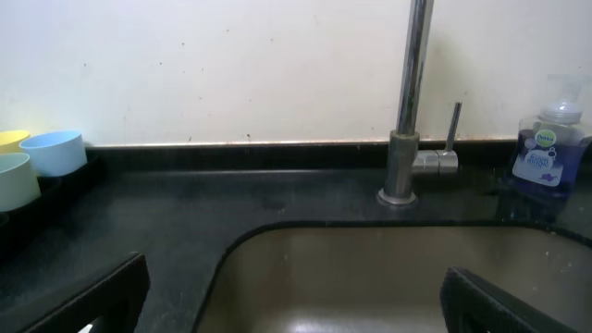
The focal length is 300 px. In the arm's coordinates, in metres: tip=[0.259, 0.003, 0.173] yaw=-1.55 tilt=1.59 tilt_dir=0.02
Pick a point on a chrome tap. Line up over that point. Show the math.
Chrome tap: at (406, 102)
Where the gripper would land: below the image
Error right in the image ≈ 0.126 m
Error up in the image ≈ 0.287 m
Image right, in the arm's axes = (cos(yaw), sin(yaw)) = (cos(-1.55), sin(-1.55)) = (0.021, -1.000)
Image up, in the arm's axes = (-sin(yaw), cos(yaw)) = (1.000, 0.021)
Move = error right × image right + error up × image up = 0.126 × (0.021, -1.000) + 0.287 × (1.000, 0.021) = (0.290, -0.120) m
Goal = tip + move = (0.259, 0.003) + (0.290, -0.120) = (0.549, -0.117) m
Length of the move = √(0.290² + (-0.120)²) = 0.314 m
Lined up before moving (within 0.02 m)? 0.314 ≥ 0.02, so no
